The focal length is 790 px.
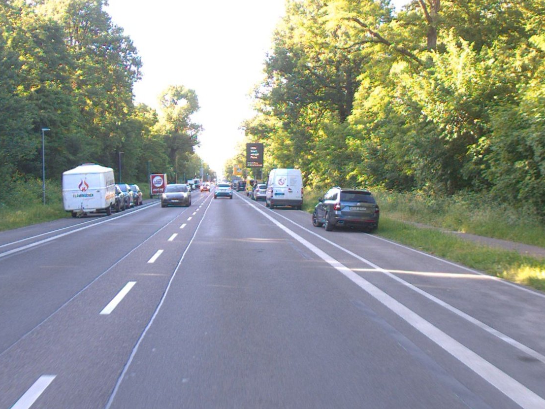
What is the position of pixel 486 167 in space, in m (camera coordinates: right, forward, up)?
(8.63, 32.33, 1.42)

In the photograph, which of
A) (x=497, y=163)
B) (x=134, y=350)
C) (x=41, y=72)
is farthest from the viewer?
(x=41, y=72)

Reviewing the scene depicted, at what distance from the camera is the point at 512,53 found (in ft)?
117

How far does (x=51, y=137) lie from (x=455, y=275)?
65.3 meters

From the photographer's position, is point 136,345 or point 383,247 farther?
point 383,247

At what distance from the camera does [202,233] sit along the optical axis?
23850 millimetres

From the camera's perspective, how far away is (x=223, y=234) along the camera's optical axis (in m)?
23.4

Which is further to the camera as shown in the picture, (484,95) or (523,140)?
(484,95)

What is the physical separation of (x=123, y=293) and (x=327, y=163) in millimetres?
60062

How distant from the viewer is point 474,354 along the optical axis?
7.41 metres

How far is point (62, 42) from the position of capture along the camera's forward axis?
7356 cm

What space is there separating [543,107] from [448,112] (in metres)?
9.46

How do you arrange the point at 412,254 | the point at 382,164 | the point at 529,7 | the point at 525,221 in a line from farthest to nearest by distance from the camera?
the point at 382,164 > the point at 529,7 > the point at 525,221 > the point at 412,254

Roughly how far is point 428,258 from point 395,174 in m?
30.8

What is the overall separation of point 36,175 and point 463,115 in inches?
1776

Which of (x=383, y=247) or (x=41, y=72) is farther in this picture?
(x=41, y=72)

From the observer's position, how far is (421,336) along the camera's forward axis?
8222 millimetres

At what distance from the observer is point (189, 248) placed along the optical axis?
18783mm

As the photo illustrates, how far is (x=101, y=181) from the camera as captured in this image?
3874 cm

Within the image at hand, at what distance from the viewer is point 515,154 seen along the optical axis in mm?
26777

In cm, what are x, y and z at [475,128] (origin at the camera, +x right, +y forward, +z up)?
(832, 3276, 296)

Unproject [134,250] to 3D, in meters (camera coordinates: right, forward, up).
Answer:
(-3.13, 17.99, -0.99)

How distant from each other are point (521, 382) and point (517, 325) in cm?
261
